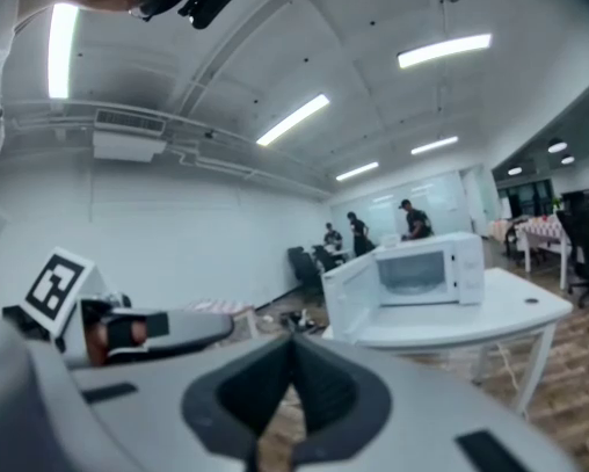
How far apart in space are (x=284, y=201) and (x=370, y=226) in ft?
10.04

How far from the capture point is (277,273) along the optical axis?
13.154ft

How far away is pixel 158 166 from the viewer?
248.2 centimetres

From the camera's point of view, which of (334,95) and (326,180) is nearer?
(334,95)

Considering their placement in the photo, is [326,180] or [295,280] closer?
[295,280]

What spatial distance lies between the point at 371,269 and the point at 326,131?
14.683 ft

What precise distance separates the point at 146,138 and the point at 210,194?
1.54 metres

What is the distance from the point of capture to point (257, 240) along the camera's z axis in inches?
149.53

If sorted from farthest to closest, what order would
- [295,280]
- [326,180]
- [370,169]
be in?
[326,180], [370,169], [295,280]

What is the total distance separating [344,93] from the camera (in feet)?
9.41

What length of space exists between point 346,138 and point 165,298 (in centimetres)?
556.7

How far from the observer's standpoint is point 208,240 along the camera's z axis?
9.633ft

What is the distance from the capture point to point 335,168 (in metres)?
5.92

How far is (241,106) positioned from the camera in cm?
269.8

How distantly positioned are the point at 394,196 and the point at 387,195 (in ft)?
0.76

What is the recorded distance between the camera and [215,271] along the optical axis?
9.454ft

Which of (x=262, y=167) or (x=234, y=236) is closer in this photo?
(x=234, y=236)

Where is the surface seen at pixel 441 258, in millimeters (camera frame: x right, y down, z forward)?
(693, 92, 682)

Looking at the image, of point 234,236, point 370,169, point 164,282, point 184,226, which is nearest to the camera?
point 164,282

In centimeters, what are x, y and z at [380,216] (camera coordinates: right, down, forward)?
(286.1, -68.2, 548.2)

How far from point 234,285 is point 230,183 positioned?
2145 millimetres

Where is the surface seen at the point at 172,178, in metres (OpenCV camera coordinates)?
(-2.142, -1.059, 2.652)

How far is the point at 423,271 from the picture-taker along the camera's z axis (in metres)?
0.78
